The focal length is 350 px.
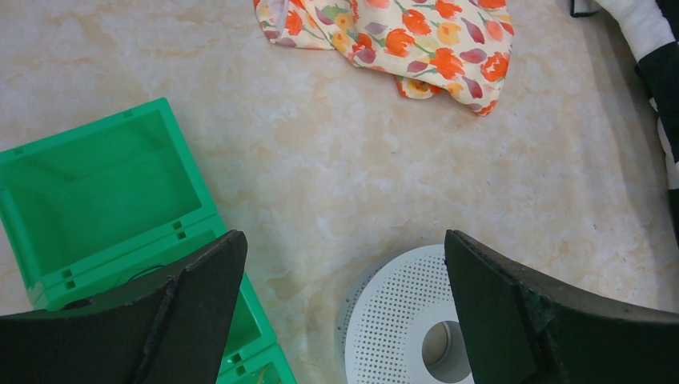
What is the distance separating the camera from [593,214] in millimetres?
456

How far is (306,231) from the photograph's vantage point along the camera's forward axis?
1.278 feet

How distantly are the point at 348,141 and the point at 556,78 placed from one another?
0.33 m

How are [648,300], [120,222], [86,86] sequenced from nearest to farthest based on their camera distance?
[120,222], [86,86], [648,300]

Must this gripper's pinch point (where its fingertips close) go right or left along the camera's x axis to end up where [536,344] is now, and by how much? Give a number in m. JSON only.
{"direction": "right", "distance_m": 0.043}

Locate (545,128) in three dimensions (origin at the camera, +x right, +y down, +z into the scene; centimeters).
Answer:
(27.7, -8.8, 47.4)

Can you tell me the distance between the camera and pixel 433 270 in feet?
1.10

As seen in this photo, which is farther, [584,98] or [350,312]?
[584,98]

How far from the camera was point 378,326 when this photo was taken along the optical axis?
1.030 ft

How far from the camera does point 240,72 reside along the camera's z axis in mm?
419

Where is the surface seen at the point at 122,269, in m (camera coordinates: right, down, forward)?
(-0.181, 0.063, 0.279)

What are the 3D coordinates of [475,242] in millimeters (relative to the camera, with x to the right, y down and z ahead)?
(47, 18, 125)

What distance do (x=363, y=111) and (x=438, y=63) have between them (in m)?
0.10

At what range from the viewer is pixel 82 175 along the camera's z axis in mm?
351

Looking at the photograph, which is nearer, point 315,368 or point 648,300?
point 315,368

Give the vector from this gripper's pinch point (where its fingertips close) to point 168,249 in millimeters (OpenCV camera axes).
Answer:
(-150, 29, 142)

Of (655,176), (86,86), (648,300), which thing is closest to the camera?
(86,86)

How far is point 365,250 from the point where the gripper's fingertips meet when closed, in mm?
252

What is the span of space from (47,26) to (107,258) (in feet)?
1.01

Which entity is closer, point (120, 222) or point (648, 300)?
point (120, 222)

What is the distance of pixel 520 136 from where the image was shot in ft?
1.52

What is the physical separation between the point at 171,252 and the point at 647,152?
0.63 meters

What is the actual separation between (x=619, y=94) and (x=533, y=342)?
59.4cm

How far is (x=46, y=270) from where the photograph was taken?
0.30 m

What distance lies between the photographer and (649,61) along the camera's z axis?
45.0 cm

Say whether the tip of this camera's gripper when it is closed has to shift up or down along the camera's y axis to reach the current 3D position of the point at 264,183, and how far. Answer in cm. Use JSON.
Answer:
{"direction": "up", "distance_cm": 2.9}

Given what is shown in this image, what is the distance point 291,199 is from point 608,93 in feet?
1.61
